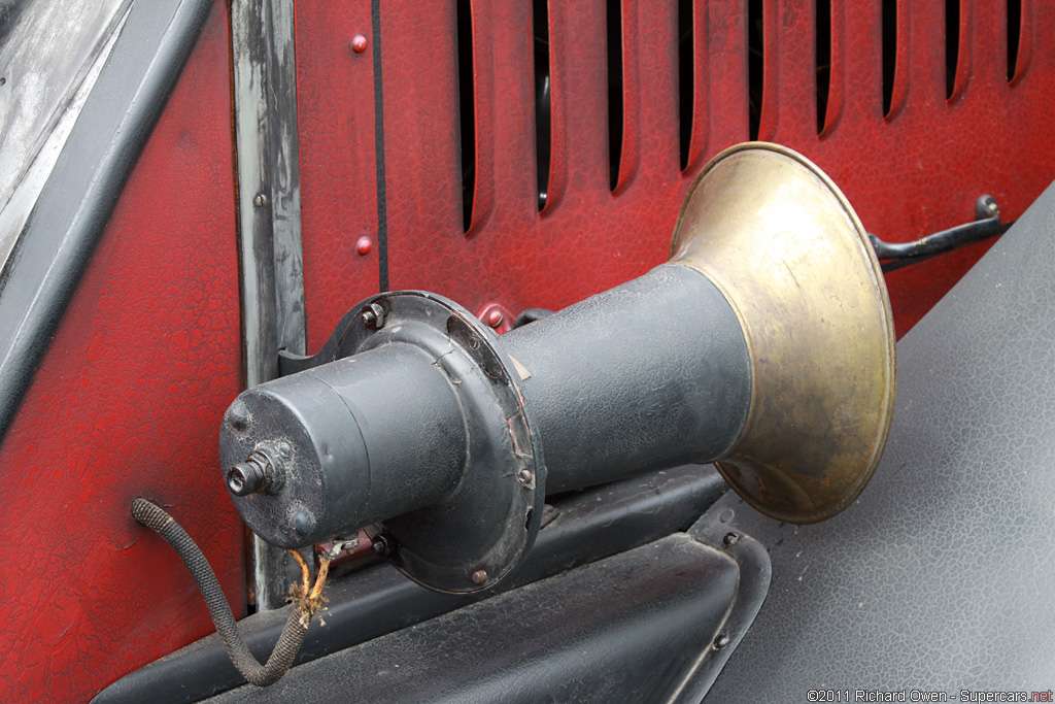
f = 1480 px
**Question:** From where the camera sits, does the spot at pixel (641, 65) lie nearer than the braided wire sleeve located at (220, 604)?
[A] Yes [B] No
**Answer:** B

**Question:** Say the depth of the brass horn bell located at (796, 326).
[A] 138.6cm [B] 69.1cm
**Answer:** B

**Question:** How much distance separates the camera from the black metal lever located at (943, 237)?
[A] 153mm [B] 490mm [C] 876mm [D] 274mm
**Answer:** C

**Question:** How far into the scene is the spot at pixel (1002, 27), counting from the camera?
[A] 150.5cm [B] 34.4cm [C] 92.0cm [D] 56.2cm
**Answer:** C

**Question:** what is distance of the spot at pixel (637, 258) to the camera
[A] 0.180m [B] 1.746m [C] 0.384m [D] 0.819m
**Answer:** D

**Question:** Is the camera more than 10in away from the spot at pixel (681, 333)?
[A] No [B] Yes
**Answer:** B

